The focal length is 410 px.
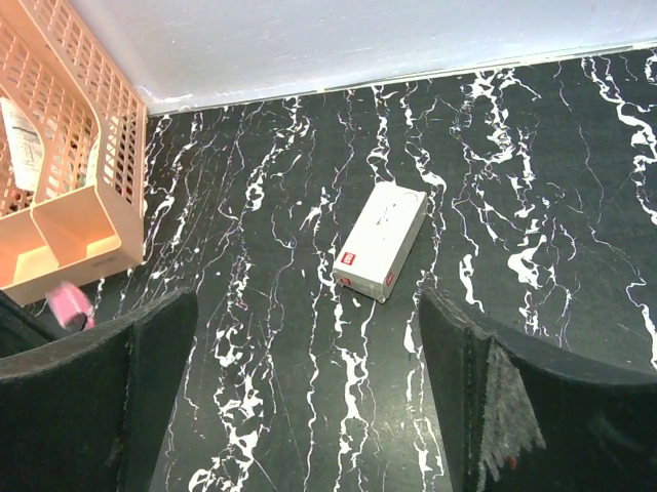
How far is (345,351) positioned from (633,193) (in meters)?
0.323

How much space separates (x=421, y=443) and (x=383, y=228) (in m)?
0.195

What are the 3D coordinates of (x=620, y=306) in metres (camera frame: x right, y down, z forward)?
(0.252, 0.049, 0.345)

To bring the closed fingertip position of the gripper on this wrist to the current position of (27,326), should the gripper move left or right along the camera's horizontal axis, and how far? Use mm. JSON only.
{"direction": "left", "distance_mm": 162}

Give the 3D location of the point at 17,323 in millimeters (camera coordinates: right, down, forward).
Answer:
(-172, 41, 220)

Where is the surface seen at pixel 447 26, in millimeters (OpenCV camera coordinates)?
(151, -287, 513)

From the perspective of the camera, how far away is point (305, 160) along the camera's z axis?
0.520 m

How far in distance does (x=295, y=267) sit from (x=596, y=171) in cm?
33.2

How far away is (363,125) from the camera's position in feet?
1.725

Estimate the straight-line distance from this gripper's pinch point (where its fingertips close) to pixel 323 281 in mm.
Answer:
277

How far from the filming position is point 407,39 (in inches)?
21.01

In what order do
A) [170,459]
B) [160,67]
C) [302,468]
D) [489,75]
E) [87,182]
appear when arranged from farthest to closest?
1. [160,67]
2. [87,182]
3. [489,75]
4. [170,459]
5. [302,468]

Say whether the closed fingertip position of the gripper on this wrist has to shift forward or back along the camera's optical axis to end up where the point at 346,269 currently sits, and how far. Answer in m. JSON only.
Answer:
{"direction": "forward", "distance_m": 0.237}

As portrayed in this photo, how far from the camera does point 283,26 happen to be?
1.757ft

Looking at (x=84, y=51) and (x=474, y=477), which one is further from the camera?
(x=84, y=51)

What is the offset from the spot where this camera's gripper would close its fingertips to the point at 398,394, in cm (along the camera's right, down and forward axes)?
(6.9, 11.0, 20.3)

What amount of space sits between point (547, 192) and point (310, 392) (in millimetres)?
313

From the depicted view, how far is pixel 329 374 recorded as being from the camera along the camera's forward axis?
37.5 centimetres

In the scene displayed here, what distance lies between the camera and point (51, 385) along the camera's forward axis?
6.8cm

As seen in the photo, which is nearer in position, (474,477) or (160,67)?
(474,477)

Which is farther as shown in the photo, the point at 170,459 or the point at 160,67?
the point at 160,67

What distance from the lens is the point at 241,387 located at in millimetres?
388

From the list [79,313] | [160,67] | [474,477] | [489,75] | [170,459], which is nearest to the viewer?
[474,477]

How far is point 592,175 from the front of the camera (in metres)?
0.414

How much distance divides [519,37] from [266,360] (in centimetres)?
50.5

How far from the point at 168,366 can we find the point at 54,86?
640 mm

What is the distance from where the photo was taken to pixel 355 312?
400 millimetres
